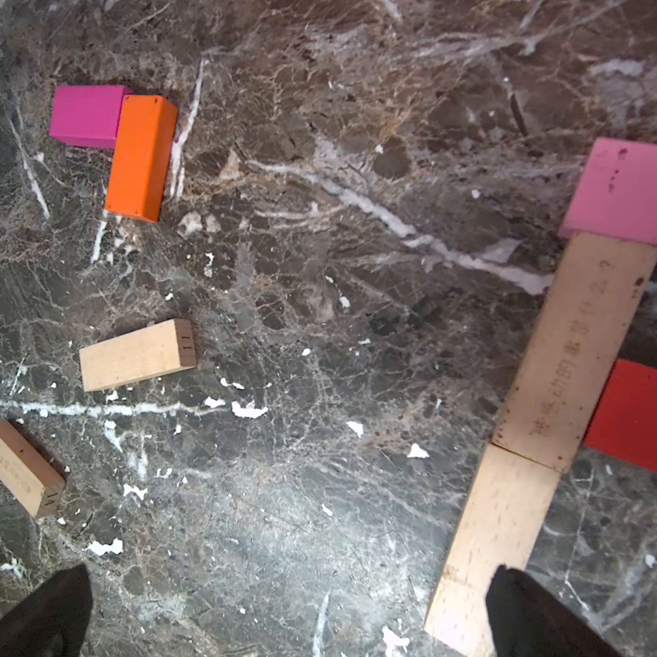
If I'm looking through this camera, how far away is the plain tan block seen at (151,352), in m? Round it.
Approximately 0.22 m.
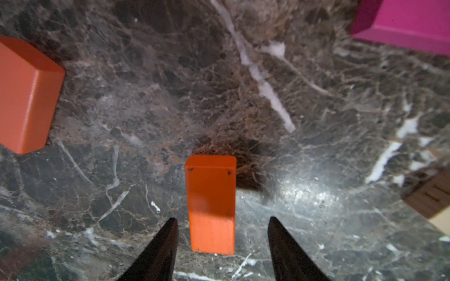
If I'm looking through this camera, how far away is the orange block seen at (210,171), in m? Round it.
Approximately 0.09 m.
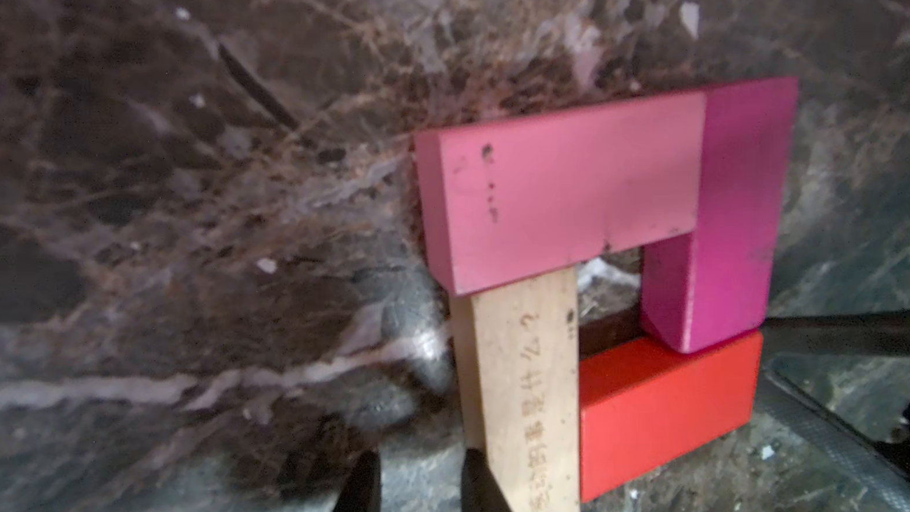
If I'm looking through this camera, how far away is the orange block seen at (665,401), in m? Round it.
Approximately 0.10 m.
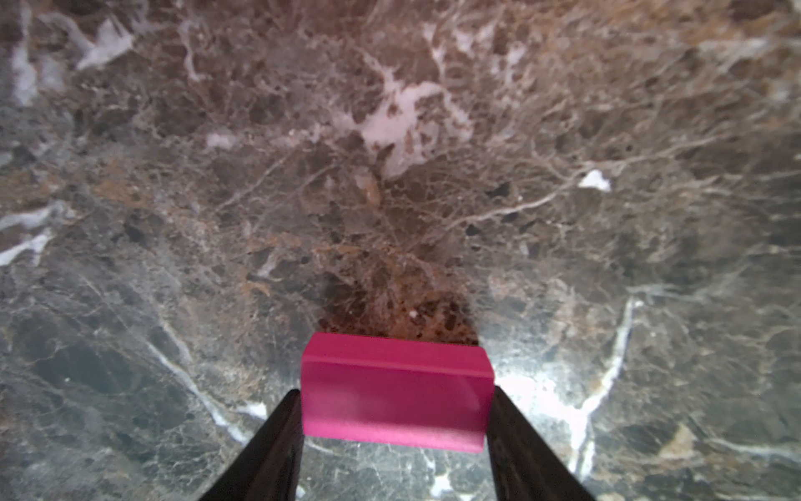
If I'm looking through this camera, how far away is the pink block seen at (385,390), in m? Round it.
Approximately 0.09 m.
